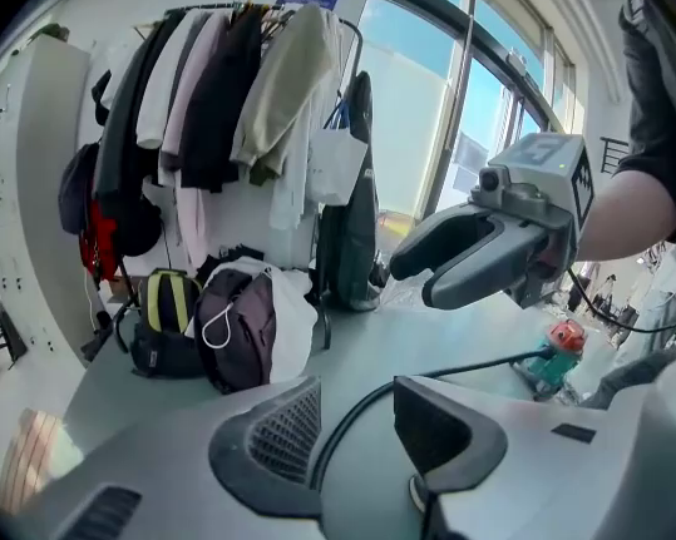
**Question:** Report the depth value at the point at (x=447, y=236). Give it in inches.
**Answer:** 6.4

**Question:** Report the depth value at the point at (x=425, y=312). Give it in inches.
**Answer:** 52.3

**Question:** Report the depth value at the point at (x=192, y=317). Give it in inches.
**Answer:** 22.8

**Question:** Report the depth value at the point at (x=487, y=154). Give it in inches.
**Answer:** 55.6

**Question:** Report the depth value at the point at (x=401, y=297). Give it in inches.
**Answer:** 55.3

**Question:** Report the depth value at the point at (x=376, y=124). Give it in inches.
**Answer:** 48.1

